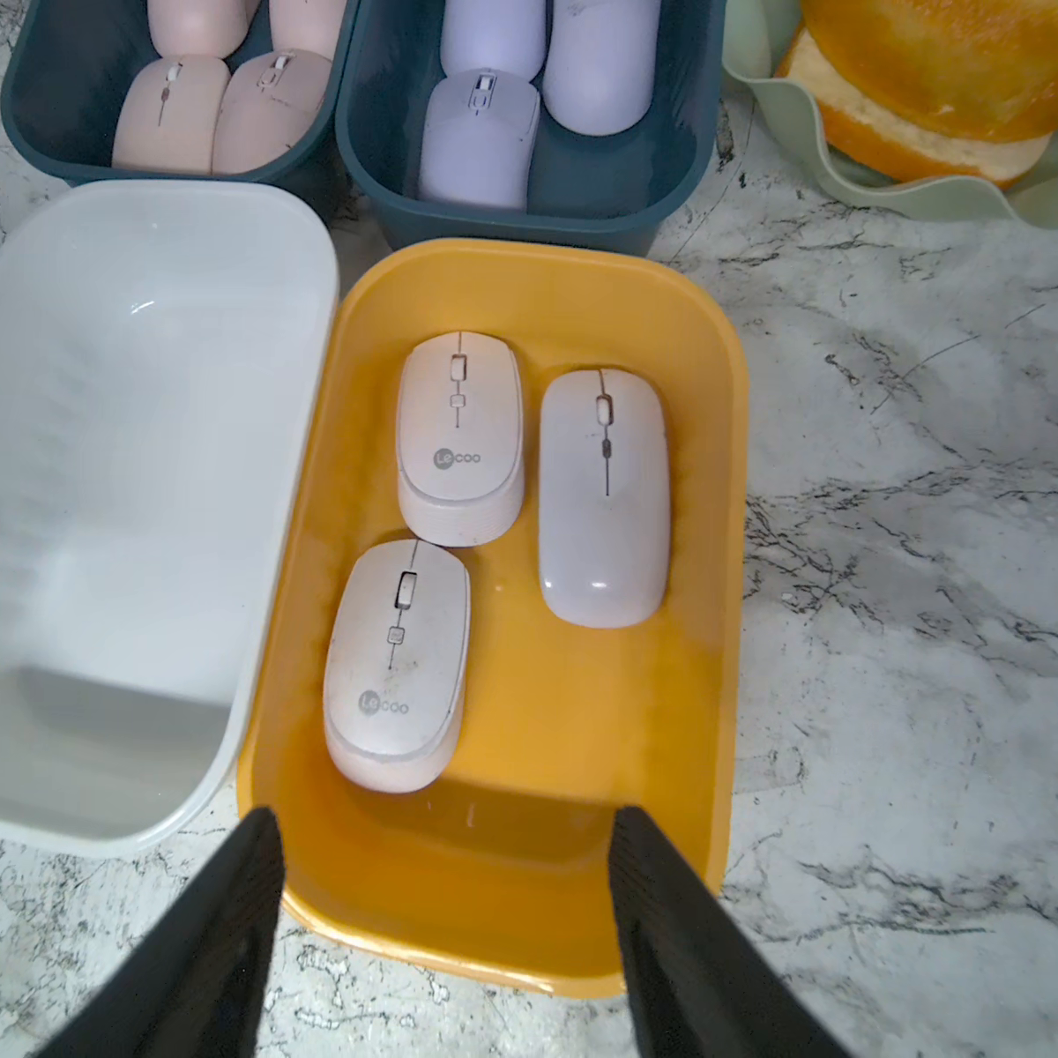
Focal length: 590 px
**Question:** What would you say the width of the yellow box is in millimetres? Leave out the unit.
**Answer:** 160

